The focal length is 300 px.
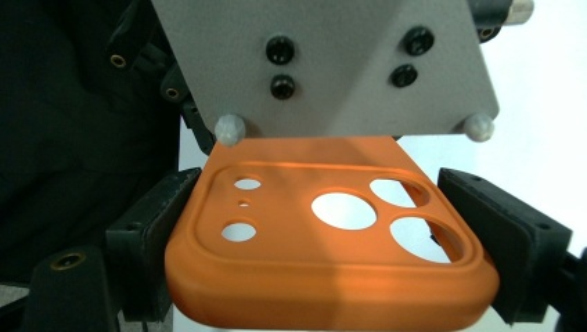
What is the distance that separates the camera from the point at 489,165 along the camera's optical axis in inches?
9.77

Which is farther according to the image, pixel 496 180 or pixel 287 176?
pixel 496 180

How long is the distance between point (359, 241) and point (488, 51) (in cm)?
25.8

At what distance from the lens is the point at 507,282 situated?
6.4cm

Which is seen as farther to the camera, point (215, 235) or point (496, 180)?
point (496, 180)

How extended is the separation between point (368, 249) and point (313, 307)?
1.6 centimetres

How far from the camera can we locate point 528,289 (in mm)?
60

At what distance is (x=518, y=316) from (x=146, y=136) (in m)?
0.283

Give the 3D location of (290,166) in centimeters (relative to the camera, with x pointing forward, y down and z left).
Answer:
(8.5, 0.0, 0.1)

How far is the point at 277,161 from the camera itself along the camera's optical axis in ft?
0.285

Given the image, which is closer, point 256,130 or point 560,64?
point 256,130

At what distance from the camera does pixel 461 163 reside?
0.246 m

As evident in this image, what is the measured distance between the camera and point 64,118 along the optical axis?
22.6 centimetres

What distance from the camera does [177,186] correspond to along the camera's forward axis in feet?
0.247

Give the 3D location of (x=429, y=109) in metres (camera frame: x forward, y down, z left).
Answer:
(0.061, -0.011, -0.028)

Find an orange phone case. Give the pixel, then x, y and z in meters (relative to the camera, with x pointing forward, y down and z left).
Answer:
(332,255), at (0.060, 0.018, -0.008)

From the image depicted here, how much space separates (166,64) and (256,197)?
8.4 centimetres

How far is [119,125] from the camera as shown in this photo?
25.4 centimetres
